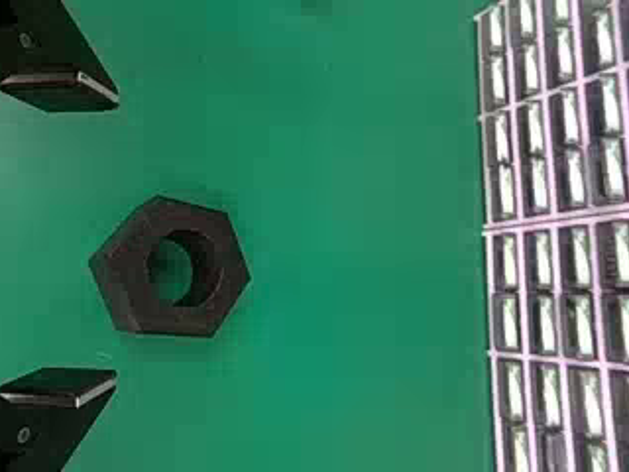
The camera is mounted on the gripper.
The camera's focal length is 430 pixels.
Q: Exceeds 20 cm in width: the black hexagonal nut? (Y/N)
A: N
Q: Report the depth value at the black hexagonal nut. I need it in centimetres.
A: around 24.8 cm
